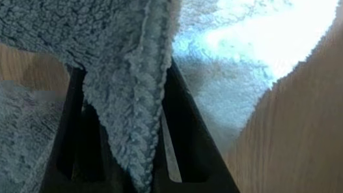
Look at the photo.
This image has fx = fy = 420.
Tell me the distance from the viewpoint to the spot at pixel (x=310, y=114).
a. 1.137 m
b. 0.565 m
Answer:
b
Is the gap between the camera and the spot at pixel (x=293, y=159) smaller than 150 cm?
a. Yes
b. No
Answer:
a
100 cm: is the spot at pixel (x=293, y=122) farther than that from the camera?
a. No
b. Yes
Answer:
a
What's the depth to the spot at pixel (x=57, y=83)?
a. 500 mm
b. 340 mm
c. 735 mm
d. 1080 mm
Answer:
a
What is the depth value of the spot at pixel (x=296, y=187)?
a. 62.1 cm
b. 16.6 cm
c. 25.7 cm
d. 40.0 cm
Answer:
a
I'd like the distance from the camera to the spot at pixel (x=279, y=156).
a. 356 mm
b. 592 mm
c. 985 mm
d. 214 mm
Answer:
b
